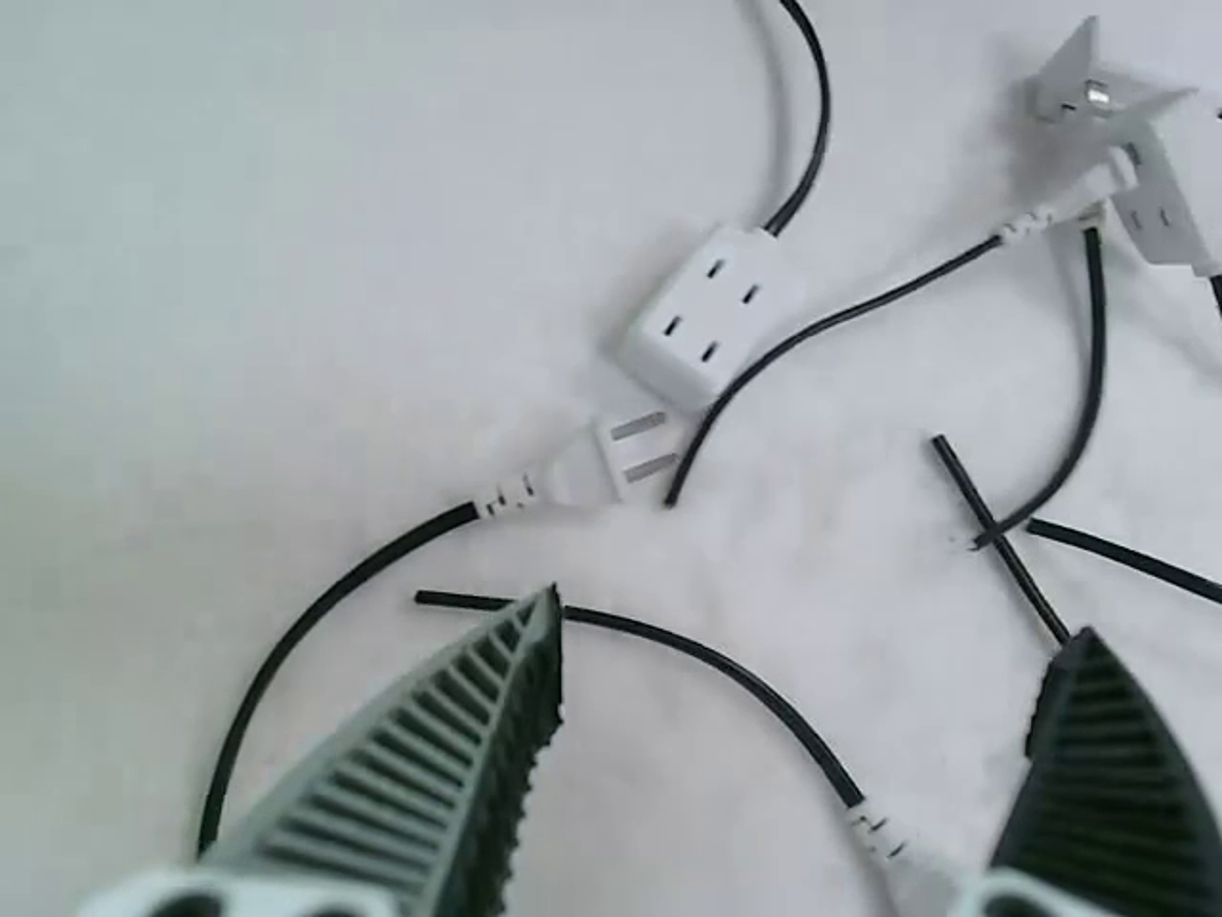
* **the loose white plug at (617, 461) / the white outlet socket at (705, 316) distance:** 48mm
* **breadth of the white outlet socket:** 31mm
